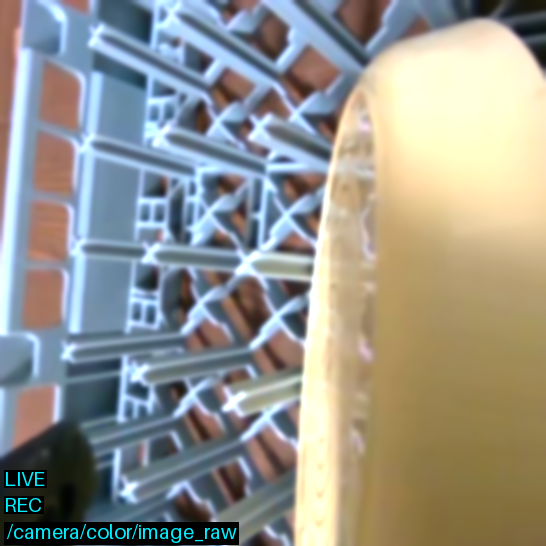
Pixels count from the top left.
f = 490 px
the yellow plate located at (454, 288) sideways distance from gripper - 2.8cm to the right.
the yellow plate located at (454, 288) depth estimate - 7.0cm.
